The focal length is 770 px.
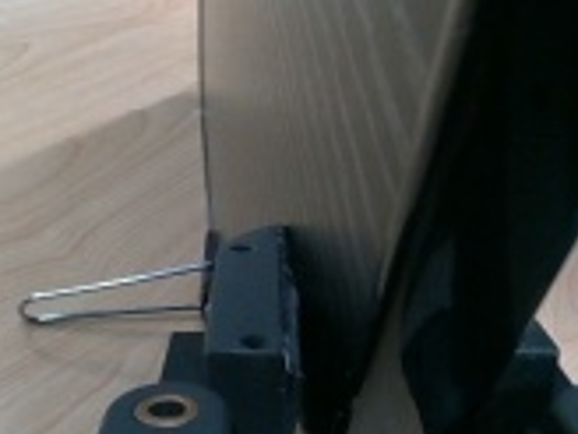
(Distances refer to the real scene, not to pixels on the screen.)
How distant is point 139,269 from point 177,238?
2.7cm

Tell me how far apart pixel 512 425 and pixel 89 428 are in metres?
0.201

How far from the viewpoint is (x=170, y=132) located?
14.62 inches

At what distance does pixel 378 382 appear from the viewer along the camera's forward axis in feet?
0.236

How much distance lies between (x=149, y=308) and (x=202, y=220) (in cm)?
5.9

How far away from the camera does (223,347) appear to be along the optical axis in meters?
0.081

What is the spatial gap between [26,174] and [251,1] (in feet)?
0.560

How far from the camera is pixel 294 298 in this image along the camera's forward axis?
10.2 centimetres

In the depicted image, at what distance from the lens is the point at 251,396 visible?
81 mm

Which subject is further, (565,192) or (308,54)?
(308,54)

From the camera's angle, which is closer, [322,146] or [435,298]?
[435,298]

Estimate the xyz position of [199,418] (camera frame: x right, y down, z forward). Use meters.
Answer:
(-0.009, 0.020, 0.073)

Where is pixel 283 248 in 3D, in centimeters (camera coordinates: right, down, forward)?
(-0.1, 0.5, 11.1)

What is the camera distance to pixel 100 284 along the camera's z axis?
0.293 metres

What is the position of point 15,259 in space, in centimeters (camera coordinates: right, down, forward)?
(-10.3, 1.6, 28.5)

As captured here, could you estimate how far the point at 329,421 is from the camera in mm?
82

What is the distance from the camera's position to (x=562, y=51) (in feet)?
0.163

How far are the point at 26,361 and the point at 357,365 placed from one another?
0.212 meters

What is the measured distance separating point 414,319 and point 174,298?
0.244m

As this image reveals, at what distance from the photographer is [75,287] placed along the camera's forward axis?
287mm

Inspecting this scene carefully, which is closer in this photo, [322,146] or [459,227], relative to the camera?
[459,227]
